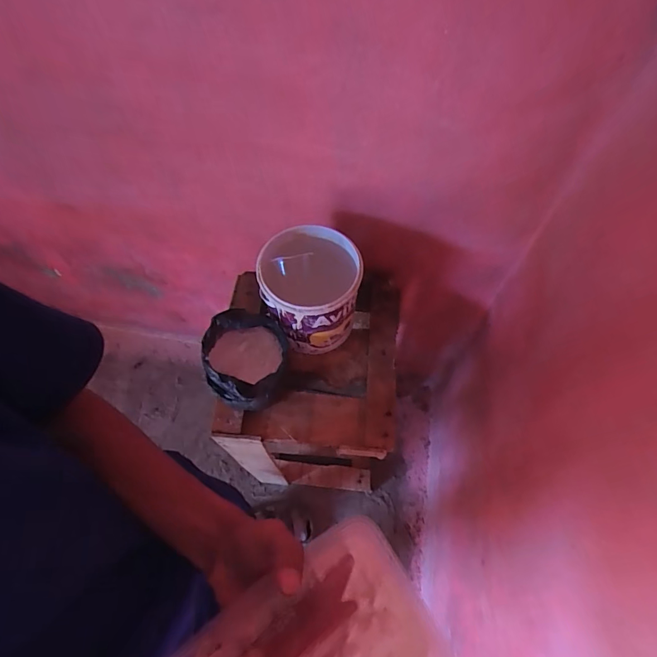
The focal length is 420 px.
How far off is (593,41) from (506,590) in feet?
2.63

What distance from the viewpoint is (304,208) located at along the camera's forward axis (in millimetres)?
838

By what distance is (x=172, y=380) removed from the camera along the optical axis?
1.46 metres

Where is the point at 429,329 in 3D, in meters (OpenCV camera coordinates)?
(0.282, 0.002, 1.174)

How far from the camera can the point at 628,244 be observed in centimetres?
51.2

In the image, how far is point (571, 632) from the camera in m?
0.49

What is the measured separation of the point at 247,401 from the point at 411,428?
2.673ft

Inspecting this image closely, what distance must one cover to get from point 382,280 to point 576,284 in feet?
1.29

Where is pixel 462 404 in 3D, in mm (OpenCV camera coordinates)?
(376, 215, 1180)

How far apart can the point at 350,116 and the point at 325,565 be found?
2.123ft

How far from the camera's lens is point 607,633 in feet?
1.41

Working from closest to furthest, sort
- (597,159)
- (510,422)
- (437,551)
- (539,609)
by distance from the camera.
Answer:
(539,609) → (597,159) → (510,422) → (437,551)

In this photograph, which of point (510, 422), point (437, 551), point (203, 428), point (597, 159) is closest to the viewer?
point (597, 159)

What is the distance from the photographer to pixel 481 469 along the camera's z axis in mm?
933

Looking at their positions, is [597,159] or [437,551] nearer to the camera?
[597,159]

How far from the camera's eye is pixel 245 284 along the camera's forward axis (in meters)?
0.92

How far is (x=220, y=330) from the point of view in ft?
2.59

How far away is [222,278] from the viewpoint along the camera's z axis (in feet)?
3.72

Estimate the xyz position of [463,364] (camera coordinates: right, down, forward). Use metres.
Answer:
(0.385, 0.103, 1.198)

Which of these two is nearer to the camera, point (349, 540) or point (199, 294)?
point (349, 540)

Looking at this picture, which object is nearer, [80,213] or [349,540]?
[349,540]

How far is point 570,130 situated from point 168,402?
1.33 metres

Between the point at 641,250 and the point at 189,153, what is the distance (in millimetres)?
728
